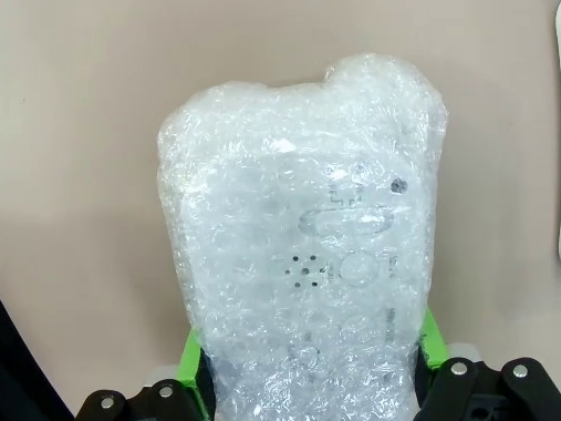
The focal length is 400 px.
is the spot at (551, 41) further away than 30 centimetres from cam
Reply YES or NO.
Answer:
NO
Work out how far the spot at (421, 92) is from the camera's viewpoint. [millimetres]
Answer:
107 millimetres
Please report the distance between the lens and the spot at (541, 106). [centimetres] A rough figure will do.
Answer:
14 centimetres
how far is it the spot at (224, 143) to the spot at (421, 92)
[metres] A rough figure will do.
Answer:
0.06 metres
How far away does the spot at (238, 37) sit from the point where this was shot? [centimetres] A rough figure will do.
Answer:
15 centimetres
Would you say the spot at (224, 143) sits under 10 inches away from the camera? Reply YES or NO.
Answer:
YES
